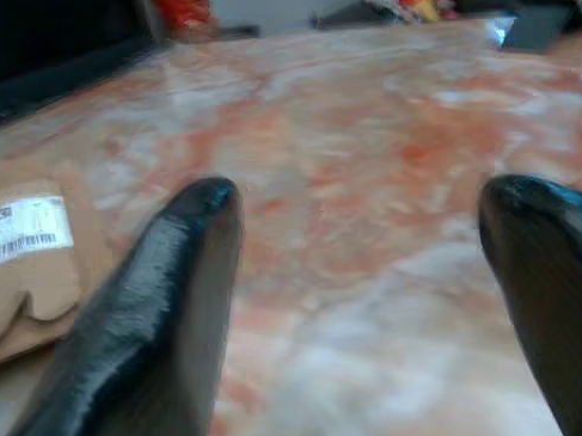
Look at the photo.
* **farther from lens, pixel (276, 427) or pixel (507, 221):** pixel (276, 427)
* **pixel (185, 178) depth (from camera):** 407 millimetres
* **pixel (522, 142) depth value:** 361 millimetres
* **depth to pixel (201, 246):** 70 millimetres
* **pixel (400, 154) depth from viewpoint:** 376 millimetres
* **pixel (259, 218) distance to camera:** 328 millimetres
